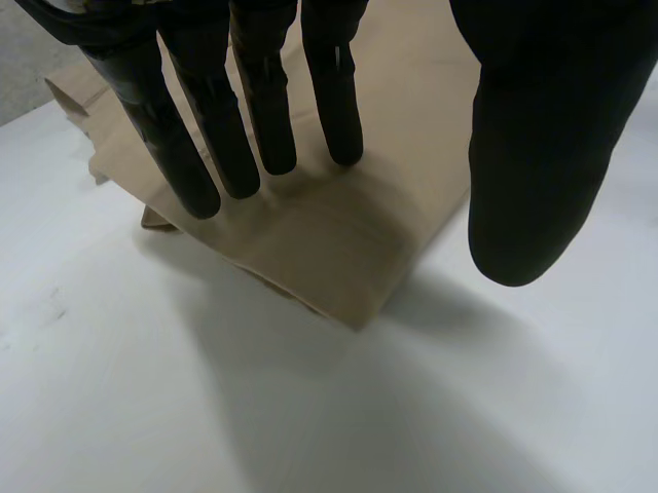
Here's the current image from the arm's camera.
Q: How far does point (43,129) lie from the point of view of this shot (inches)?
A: 21.9 inches
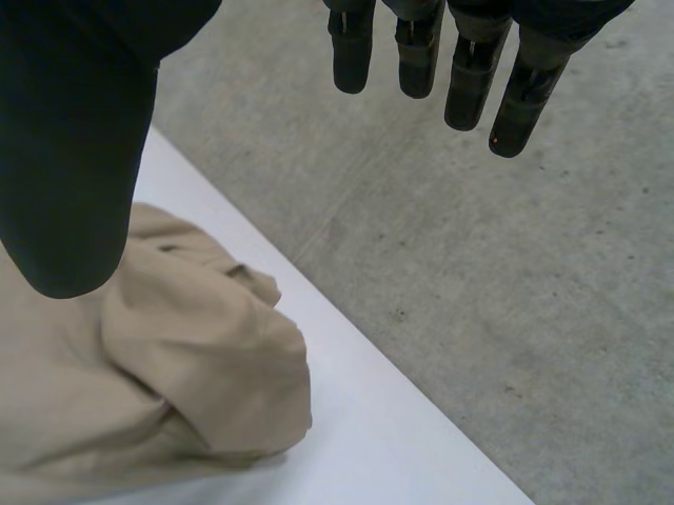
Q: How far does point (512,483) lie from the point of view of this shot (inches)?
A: 25.5 inches
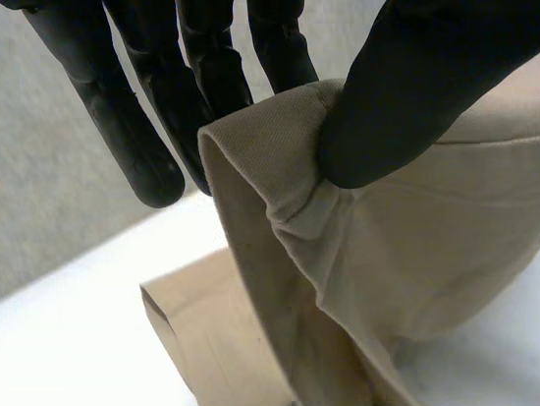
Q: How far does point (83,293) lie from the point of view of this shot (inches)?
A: 26.2 inches
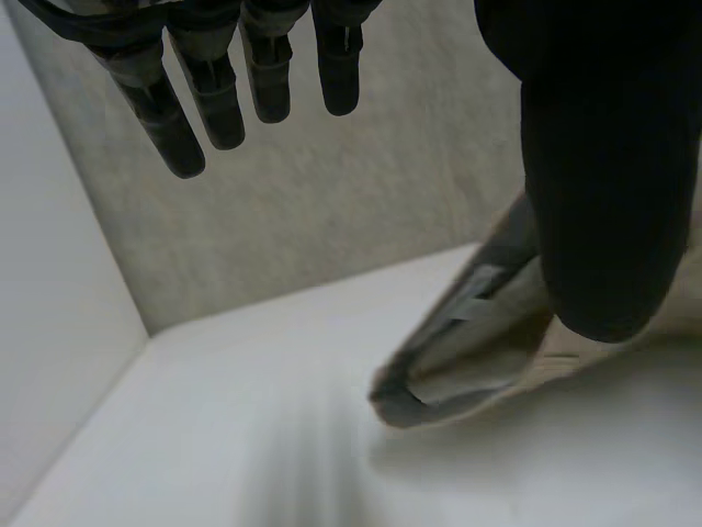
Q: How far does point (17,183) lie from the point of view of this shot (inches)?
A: 20.4 inches
